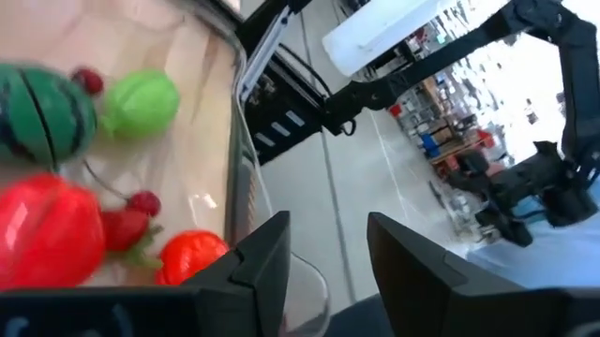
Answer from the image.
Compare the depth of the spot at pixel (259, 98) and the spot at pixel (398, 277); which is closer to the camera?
The spot at pixel (398, 277).
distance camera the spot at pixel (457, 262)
6.8 cm.
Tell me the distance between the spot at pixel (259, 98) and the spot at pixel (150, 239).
40.9 cm.
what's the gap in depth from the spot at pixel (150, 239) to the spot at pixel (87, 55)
6.0 cm.
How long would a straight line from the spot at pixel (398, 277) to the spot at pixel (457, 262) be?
1.7 cm.
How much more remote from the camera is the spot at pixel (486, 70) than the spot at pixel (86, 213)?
385.8 cm.
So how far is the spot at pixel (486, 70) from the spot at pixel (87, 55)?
474.7 cm.
